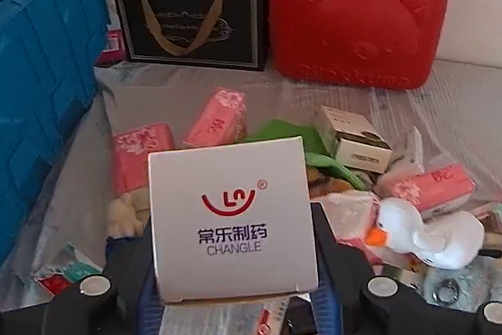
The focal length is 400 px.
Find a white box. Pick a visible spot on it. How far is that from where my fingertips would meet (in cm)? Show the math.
Where the fingertips would meet: at (238, 218), depth ≈ 12.9 cm
White box: at (228, 220), depth ≈ 8.5 cm
Forward = object depth − fingertip depth = 8.5 − 12.9 = -4.4 cm
Right of the fingertips ≈ -0.3 cm
Down from the fingertips ≈ -1.2 cm
Distance = √(forward² + right² + down²) = √((-4.4)² + (-0.3)² + (-1.2)²) = 4.6 cm
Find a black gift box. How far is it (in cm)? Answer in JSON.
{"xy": [190, 22], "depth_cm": 70.8}
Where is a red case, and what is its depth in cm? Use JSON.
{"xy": [357, 22], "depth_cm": 59.3}
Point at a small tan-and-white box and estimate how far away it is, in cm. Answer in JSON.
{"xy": [355, 141], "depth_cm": 48.9}
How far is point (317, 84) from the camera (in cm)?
72.2
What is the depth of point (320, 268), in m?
0.085
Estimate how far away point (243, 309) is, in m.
0.431
